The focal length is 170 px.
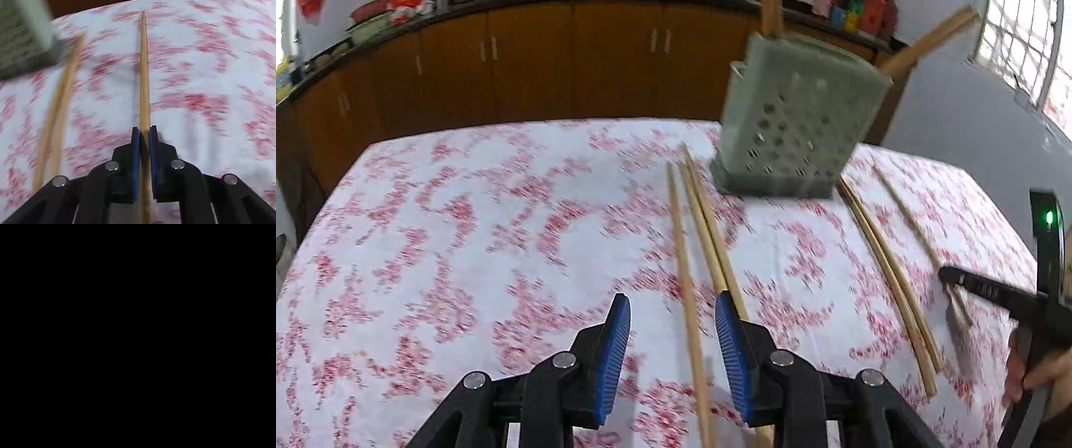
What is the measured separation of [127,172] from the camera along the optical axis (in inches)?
3.25

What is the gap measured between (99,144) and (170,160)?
6.9 cm

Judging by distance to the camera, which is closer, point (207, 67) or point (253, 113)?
point (253, 113)

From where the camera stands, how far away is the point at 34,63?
0.195 meters

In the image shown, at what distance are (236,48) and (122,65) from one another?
138mm

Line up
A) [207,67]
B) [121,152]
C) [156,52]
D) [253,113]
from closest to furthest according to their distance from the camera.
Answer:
[121,152] < [253,113] < [207,67] < [156,52]

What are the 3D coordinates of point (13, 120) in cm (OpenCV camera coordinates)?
(-14.7, 1.5, 16.3)

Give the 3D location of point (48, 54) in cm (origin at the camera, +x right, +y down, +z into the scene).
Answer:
(-11.6, -6.9, 18.8)

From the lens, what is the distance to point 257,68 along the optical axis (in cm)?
15.1

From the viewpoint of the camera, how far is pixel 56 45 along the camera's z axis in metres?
0.201

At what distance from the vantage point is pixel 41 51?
0.181 m

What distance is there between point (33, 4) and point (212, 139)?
229mm

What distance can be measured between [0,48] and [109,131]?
0.604ft

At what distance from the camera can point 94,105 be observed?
0.157 metres

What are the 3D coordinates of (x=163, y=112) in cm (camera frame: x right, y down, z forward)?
(2.1, 0.1, 14.3)

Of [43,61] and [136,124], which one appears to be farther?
[43,61]

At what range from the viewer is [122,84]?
0.546ft

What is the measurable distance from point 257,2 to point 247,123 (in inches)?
11.82

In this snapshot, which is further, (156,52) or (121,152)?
(156,52)

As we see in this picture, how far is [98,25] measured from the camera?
23.5 cm

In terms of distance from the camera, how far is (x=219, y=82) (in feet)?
0.490

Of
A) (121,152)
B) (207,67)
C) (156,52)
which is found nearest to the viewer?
(121,152)
